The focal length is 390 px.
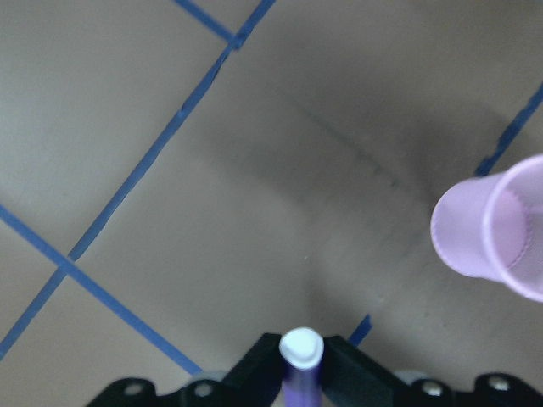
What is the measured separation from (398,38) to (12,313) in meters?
0.421

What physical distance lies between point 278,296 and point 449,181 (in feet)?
0.582

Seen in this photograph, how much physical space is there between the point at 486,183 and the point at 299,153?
0.487 ft

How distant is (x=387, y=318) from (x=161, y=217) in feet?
0.705

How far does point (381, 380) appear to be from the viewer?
0.113m

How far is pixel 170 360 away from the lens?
0.342 meters

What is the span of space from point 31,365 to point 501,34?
0.506 metres

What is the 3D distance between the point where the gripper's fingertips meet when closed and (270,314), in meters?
0.184

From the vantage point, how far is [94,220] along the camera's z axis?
35.0cm

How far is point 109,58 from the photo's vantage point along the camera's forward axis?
1.166 feet

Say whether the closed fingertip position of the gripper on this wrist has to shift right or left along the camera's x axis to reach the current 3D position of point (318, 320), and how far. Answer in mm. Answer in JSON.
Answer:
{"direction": "right", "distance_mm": 26}

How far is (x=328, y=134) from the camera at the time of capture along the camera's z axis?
0.344m

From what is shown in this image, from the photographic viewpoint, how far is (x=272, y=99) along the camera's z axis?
1.140ft

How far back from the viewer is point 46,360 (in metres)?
0.347

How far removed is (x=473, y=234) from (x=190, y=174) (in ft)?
0.752

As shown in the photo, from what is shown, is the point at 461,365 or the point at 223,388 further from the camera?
the point at 461,365

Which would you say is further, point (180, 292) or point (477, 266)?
point (180, 292)

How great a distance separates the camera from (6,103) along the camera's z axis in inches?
14.09

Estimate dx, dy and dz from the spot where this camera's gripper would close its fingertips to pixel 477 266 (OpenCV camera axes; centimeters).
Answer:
(12.7, -1.5, 10.9)

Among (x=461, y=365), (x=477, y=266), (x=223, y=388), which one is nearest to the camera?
(x=223, y=388)

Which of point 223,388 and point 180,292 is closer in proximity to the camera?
point 223,388

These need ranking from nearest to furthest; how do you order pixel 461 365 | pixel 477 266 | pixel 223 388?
pixel 223 388 < pixel 477 266 < pixel 461 365

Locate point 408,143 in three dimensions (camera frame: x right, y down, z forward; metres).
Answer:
(0.116, -0.052, 0.341)

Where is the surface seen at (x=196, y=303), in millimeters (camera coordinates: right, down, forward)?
(-69, 88, 343)

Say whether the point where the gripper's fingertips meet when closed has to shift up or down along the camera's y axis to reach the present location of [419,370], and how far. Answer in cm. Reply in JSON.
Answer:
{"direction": "down", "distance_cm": 8.3}

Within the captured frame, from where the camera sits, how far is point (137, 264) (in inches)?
13.66

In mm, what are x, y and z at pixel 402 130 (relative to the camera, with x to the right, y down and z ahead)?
(111, -64, 341)
